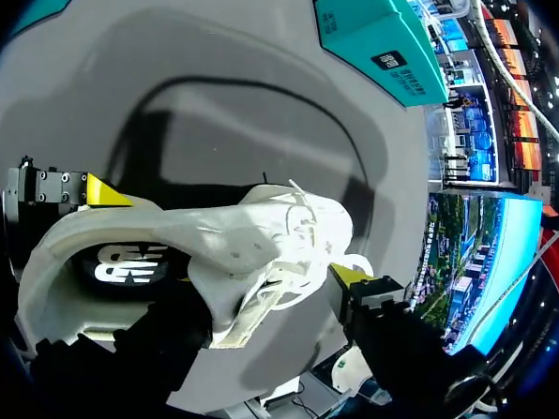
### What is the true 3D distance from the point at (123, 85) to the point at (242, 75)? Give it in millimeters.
126 millimeters.

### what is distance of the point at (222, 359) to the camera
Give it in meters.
0.20 meters.

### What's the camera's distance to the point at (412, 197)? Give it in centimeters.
50 centimeters.

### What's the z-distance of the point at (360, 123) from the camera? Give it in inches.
12 inches.

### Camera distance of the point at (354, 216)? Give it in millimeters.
313 millimeters.

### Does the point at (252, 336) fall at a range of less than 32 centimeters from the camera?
Yes.

